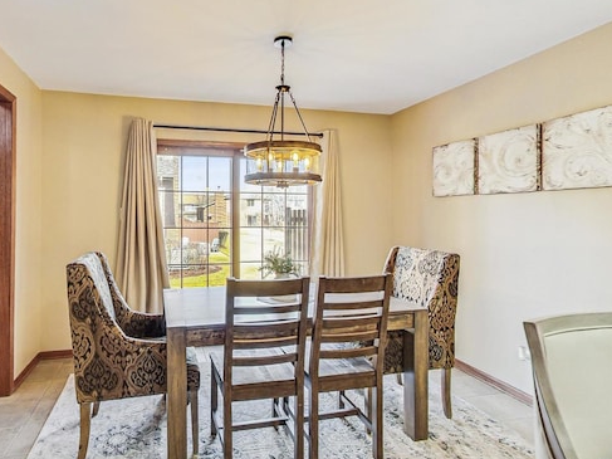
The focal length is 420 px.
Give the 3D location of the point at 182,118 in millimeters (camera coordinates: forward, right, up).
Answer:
(4090, -1237, 1106)

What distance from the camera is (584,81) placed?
2815 mm

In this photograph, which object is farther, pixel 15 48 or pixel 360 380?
pixel 15 48

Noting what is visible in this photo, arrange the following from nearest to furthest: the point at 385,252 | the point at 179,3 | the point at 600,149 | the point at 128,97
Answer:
the point at 179,3 → the point at 600,149 → the point at 128,97 → the point at 385,252

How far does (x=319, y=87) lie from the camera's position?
3.79 m

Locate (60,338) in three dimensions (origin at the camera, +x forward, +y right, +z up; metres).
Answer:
(3.77, -2.33, -1.04)

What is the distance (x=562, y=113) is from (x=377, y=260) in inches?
92.7

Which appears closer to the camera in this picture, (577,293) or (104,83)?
(577,293)

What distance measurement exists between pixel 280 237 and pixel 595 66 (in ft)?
9.80

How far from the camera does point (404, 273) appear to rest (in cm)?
324

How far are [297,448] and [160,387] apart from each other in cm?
81

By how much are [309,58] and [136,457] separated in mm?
2861

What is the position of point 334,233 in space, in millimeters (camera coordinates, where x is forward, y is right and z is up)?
(4494, 299, -41)

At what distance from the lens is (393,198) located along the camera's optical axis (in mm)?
4827

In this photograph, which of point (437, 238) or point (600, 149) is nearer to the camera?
point (600, 149)

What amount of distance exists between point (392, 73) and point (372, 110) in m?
1.13

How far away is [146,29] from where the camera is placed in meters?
2.56

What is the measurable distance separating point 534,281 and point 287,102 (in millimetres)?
2710

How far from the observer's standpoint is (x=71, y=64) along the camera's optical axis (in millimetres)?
3082

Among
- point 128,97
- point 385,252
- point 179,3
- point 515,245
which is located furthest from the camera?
point 385,252

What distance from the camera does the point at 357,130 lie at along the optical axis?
473 centimetres

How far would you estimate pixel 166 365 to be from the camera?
2.21 metres

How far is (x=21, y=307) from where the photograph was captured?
127 inches
